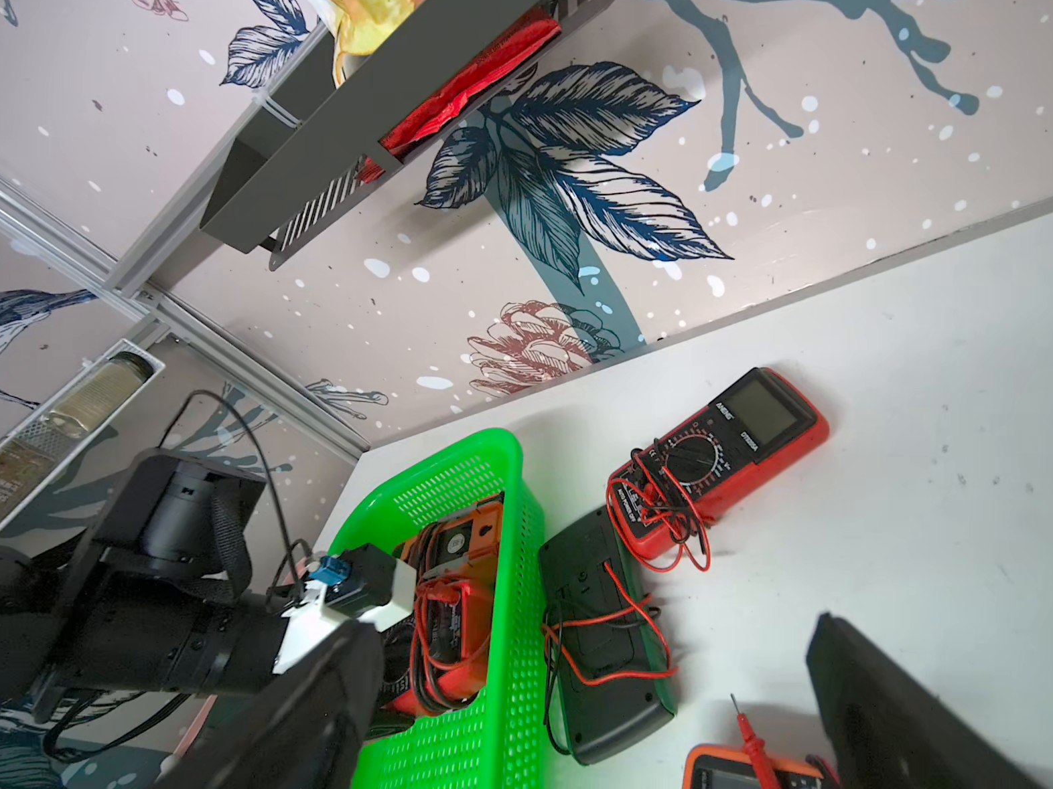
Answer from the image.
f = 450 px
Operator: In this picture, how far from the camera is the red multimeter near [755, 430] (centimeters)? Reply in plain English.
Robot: The distance between the lens and the red multimeter near [755, 430] is 38.1 cm.
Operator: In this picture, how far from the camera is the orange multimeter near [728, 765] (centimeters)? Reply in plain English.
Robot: The distance between the lens and the orange multimeter near [728, 765] is 25.0 cm.
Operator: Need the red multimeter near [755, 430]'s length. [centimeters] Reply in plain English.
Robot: The true length of the red multimeter near [755, 430], not its pixel size, is 18.9 cm.
